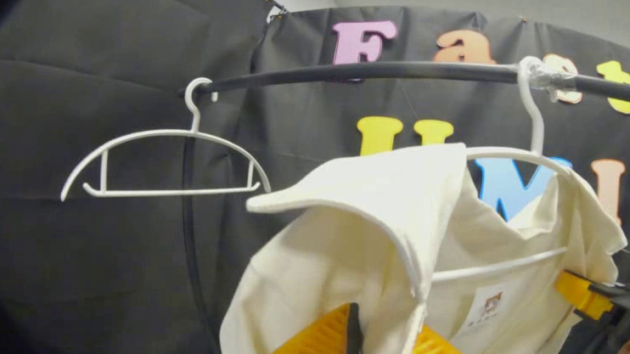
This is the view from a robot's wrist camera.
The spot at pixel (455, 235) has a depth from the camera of sixteen centimetres.
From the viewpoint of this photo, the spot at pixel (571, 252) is seventeen centimetres away.
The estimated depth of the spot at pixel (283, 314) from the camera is fourteen centimetres.
